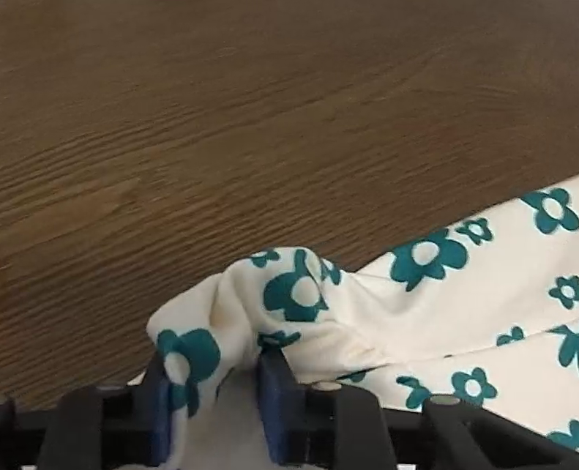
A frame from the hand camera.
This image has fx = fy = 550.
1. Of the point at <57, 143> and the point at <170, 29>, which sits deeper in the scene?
The point at <170, 29>.
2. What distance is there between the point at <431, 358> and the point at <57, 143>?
About 187 mm.
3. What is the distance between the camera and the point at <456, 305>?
About 178 mm.
